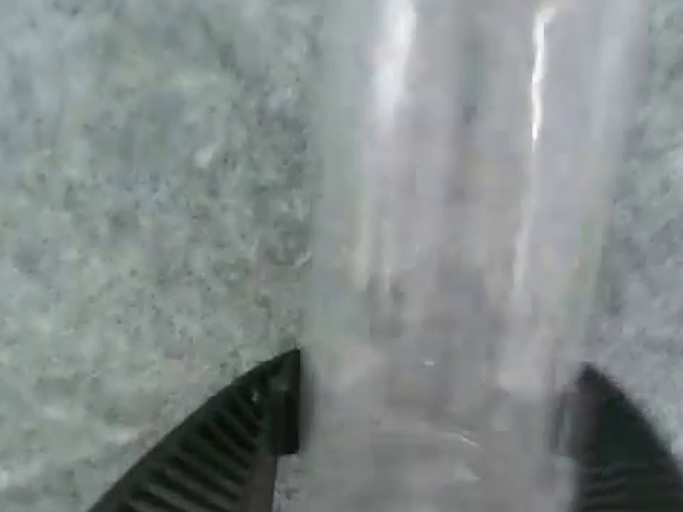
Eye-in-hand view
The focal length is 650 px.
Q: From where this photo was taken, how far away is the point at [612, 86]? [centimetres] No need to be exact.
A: Maybe 14 cm.
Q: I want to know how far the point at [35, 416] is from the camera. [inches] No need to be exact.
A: That's 5 in.
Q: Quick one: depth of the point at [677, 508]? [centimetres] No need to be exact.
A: 10 cm.
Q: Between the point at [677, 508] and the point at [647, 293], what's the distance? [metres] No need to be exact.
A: Close to 0.06 m.
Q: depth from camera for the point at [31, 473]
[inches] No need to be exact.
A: About 5 in.
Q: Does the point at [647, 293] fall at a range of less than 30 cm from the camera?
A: Yep.
